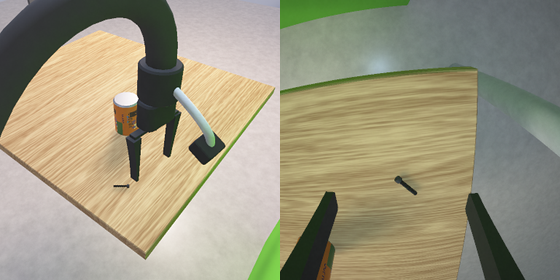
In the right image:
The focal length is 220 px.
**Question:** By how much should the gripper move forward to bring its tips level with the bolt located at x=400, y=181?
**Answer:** 4.7 inches

